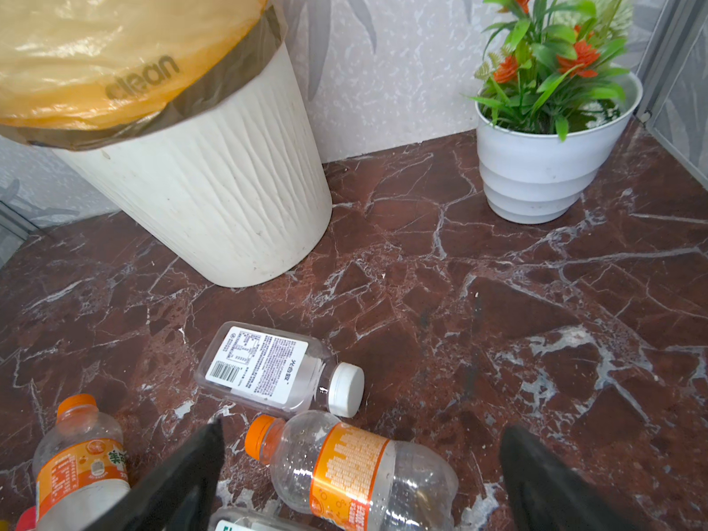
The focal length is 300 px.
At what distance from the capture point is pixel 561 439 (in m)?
0.220

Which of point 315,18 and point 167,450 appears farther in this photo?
point 315,18

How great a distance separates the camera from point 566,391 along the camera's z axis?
9.31 inches

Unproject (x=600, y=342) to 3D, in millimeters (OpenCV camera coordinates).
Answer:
(208, 61, 250)

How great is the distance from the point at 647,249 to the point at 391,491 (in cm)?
31.4

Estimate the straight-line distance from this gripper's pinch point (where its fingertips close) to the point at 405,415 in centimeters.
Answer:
18.4

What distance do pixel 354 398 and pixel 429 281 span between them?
142 millimetres

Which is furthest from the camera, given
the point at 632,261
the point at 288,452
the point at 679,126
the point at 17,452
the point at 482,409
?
the point at 679,126

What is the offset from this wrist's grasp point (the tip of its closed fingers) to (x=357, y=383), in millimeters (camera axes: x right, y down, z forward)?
(3, 44, 164)

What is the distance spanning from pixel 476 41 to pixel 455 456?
1.521ft

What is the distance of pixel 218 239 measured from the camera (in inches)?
12.59

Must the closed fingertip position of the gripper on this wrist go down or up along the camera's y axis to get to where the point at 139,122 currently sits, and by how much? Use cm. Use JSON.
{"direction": "up", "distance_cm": 14.8}

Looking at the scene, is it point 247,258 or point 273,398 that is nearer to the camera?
point 273,398

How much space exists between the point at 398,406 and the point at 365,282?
13.2cm

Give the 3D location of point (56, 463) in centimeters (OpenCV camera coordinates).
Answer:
(-24.9, 15.5, 25.1)

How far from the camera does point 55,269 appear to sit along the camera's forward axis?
0.544m

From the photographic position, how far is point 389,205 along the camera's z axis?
1.353 feet

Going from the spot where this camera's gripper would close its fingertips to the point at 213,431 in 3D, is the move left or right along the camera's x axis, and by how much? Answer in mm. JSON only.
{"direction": "left", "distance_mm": 41}

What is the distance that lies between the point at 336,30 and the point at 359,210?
0.736 feet

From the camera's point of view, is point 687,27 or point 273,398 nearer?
point 273,398

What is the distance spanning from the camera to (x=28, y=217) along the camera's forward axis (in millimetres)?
677

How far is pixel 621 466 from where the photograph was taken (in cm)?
20.3

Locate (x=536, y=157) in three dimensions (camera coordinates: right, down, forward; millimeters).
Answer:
(157, -87, 257)

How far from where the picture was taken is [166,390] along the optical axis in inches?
13.18

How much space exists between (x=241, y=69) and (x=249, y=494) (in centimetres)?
32.9

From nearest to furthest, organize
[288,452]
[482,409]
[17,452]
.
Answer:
1. [288,452]
2. [482,409]
3. [17,452]

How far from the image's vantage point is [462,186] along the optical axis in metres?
0.397
